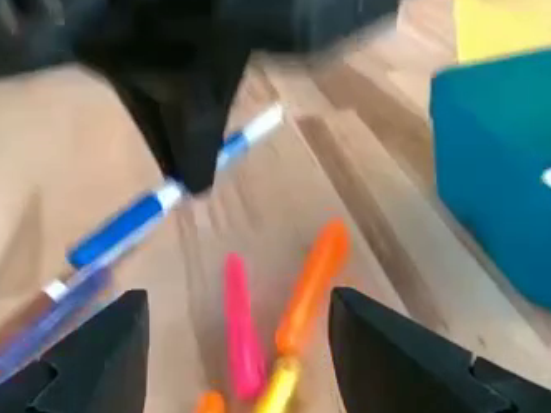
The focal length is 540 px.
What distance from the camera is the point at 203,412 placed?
215 mm

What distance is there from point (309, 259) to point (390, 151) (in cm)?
12.2

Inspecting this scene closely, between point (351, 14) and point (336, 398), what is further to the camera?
point (336, 398)

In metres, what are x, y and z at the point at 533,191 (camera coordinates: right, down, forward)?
(0.101, -0.006, 0.230)

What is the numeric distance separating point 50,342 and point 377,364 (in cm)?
21.8

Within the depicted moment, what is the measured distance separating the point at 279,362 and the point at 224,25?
0.14 meters

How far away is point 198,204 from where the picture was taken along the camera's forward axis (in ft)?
1.12

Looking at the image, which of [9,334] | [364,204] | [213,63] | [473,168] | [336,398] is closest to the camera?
[213,63]

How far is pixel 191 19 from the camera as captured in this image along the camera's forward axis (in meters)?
0.19

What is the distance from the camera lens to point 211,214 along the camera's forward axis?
13.04 inches

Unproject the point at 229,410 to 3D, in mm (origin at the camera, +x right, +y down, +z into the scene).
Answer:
(-19, 86, 223)

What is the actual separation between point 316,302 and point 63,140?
0.888ft

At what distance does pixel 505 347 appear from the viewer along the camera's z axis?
0.24 m

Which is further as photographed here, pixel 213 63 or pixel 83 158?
pixel 83 158

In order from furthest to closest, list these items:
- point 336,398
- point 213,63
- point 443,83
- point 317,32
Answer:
1. point 443,83
2. point 336,398
3. point 213,63
4. point 317,32

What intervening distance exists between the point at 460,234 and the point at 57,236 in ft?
0.77

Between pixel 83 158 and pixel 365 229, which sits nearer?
pixel 365 229

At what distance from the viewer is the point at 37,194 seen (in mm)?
365

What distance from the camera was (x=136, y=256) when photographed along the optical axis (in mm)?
305

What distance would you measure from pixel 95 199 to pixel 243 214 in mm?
106

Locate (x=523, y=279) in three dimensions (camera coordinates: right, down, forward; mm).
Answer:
(110, 33, 261)

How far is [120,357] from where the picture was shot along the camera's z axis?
0.08 m

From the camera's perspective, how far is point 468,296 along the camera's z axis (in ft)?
0.88
